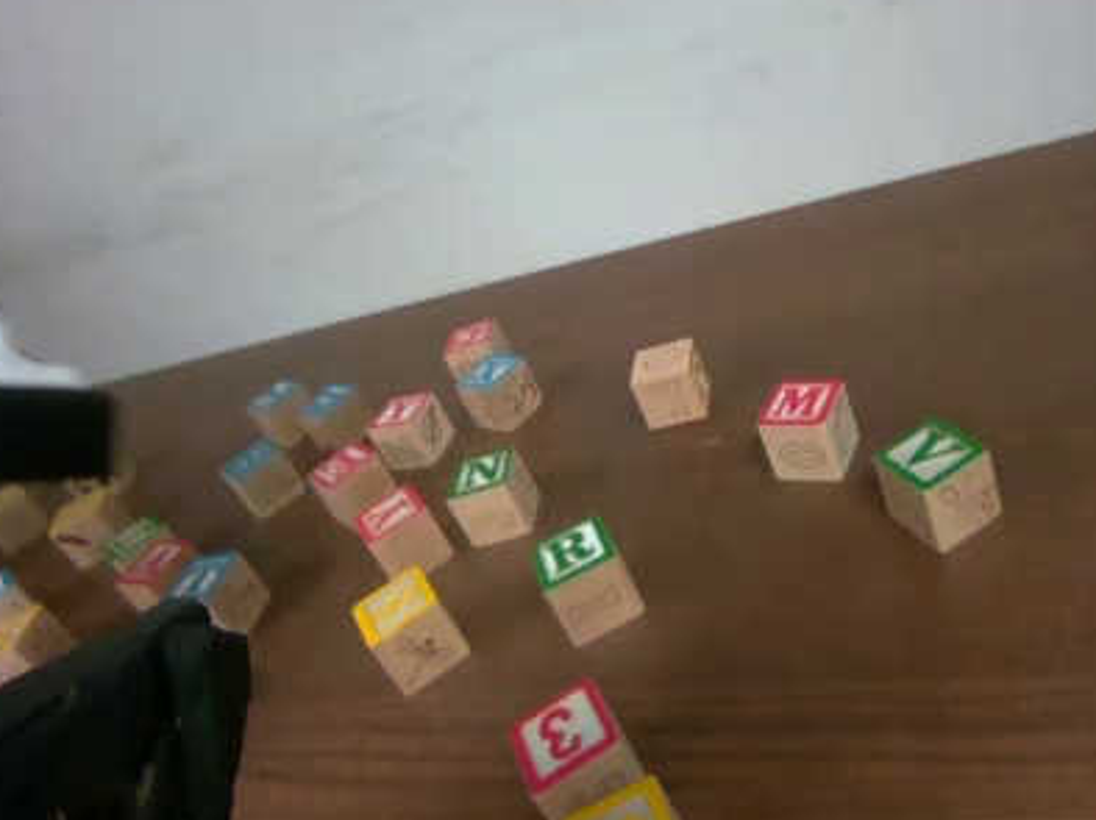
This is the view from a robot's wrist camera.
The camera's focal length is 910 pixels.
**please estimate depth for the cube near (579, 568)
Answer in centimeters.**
33.6

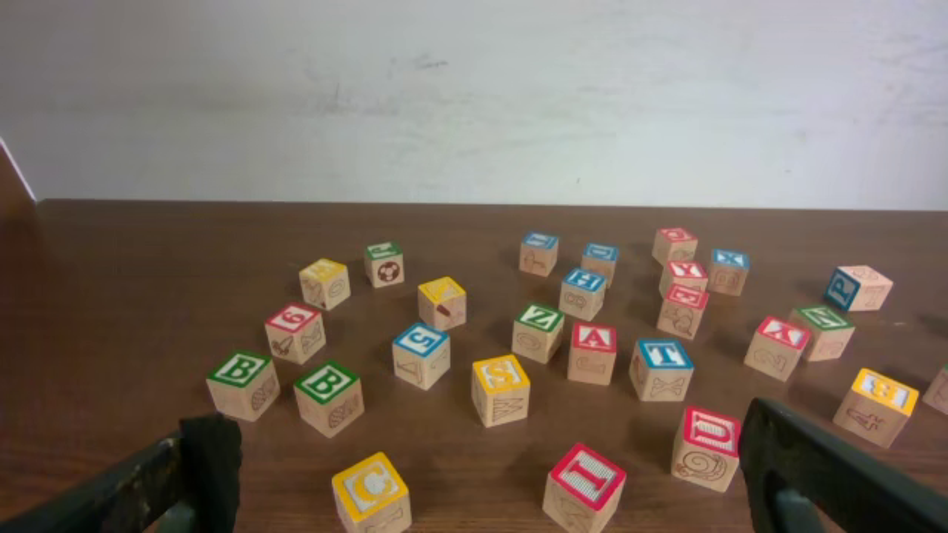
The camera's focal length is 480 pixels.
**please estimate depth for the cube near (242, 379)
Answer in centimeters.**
30.2

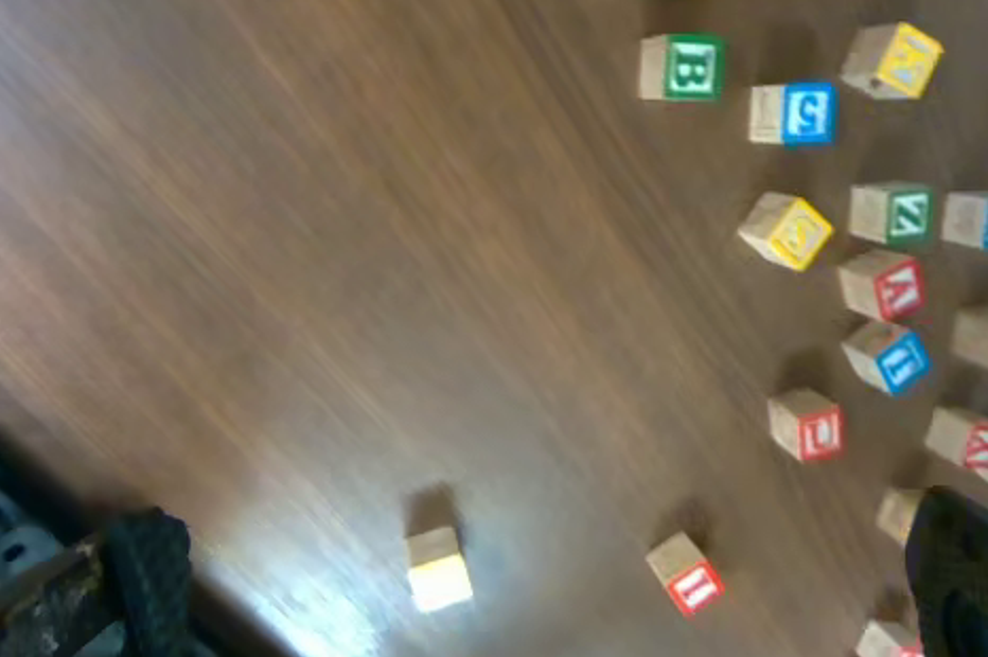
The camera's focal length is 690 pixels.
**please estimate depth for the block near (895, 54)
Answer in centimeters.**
36.1

